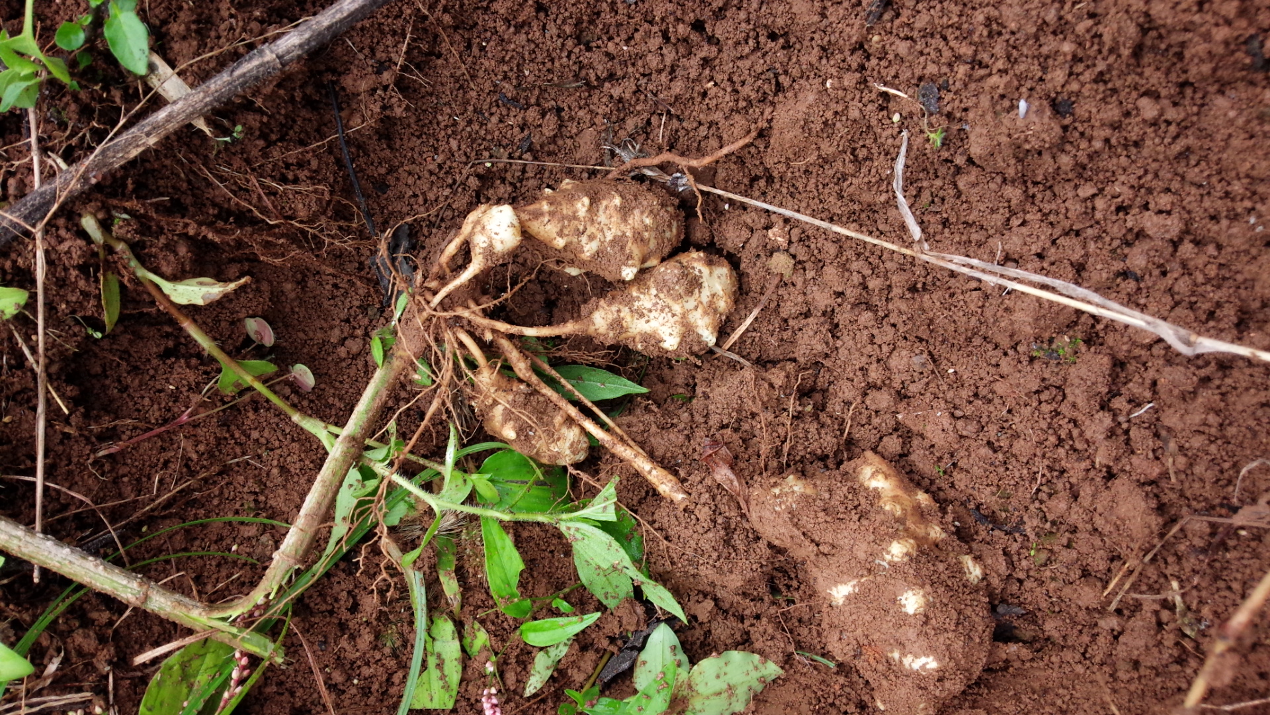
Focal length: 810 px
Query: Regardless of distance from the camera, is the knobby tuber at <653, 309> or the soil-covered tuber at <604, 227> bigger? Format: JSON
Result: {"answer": "knobby tuber"}
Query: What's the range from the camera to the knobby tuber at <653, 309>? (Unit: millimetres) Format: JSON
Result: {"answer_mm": 336}
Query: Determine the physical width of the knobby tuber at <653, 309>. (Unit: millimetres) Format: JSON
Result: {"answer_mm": 36}
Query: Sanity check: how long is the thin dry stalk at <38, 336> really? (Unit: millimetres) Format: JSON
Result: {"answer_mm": 180}
